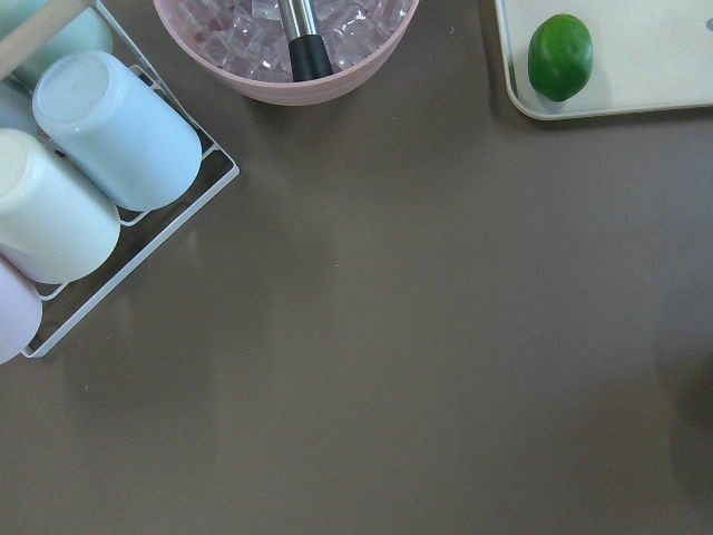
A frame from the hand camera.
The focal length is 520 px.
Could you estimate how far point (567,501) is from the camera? 40.1 cm
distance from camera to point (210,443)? 41.0 cm
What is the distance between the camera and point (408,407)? 41.2 cm
